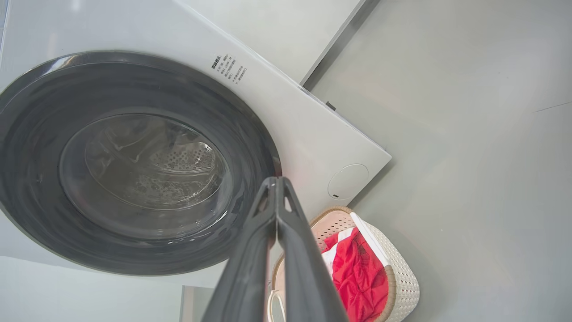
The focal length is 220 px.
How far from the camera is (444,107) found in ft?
1.70

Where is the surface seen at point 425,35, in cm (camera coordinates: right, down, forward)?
(41.2, -42.7, 64.2)

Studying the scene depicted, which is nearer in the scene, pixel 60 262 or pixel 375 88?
pixel 60 262

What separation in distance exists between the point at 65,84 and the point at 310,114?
1.228 ft

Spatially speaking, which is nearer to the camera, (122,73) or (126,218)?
(122,73)

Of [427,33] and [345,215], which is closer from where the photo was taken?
[345,215]

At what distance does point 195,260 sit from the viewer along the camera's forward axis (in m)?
0.54

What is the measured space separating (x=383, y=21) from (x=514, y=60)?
543mm

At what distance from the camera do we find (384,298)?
16.05 inches

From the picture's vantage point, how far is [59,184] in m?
0.38

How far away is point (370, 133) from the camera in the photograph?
0.68 m

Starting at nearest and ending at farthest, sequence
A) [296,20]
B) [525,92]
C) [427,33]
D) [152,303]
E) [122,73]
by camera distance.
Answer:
[122,73], [525,92], [427,33], [296,20], [152,303]

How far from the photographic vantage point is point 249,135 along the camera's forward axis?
0.40 metres

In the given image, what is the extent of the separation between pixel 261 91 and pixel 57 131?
1.061 feet

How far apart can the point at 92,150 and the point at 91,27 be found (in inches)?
8.01

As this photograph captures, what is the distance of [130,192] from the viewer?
46.7 cm

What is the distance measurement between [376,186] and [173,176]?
1.631 ft

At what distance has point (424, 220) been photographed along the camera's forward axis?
0.47 meters

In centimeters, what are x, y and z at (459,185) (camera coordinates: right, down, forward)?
(34.5, 1.3, 43.6)

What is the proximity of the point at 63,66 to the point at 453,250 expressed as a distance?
681 millimetres

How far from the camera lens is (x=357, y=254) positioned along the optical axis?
0.46 m

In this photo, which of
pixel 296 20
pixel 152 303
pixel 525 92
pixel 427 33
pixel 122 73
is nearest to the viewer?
pixel 122 73

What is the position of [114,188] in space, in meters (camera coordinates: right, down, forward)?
(-0.353, 0.019, 0.448)
